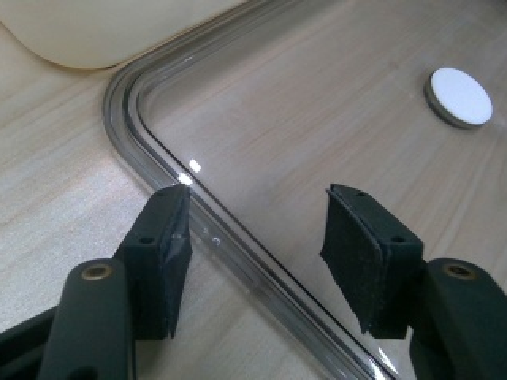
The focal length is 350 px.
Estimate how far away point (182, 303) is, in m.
0.104
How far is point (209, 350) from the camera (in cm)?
10.0
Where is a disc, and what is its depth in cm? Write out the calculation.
Pixel: (458, 97)
Endpoints: (432, 72), (484, 124)
Size in the image = √((484 − 432)² + (124 − 72)²) = 74 px
Physical size ≈ 3.6 cm
Depth = focal length × physical size ÷ size in the image = 350 × 3.6 ÷ 74 = 17.0 cm
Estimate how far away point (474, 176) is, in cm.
16.1
